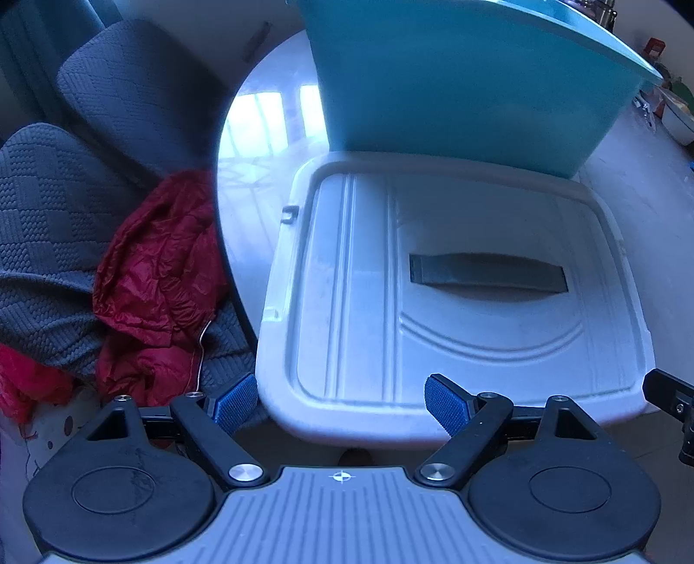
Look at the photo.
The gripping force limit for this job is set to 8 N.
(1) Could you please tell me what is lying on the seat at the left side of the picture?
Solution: It is a crumpled dark red piece of fabric that looks like a jacket.
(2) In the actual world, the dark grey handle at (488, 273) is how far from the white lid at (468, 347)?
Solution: around 6 centimetres
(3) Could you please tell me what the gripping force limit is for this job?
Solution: The gripping force limit is 8 N.
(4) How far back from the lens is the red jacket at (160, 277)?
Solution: around 53 centimetres
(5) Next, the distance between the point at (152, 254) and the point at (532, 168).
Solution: around 60 centimetres
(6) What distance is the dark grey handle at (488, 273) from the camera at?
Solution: around 22 centimetres
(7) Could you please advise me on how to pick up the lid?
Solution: Grasp the strip in the middle of the lid firmly and lift slowly, keeping the lid level.
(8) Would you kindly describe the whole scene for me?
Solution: A large blue bin and a pale plastic lid rest on a shiny round table, with the gripper's two fingers reaching in from the bottom. To the left is a seat with a quilted grey-blue cover and crumpled red fabric on it. A few small items can be seen in the upper right corner.
